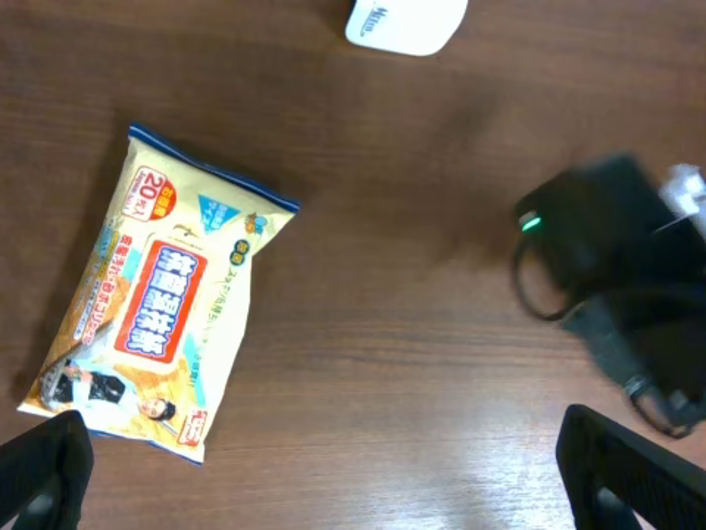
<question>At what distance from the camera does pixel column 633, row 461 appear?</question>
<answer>About 7.7 centimetres</answer>
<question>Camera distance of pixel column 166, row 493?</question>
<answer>About 36.8 centimetres</answer>
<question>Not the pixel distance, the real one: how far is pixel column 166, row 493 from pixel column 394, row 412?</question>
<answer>About 20.0 centimetres</answer>
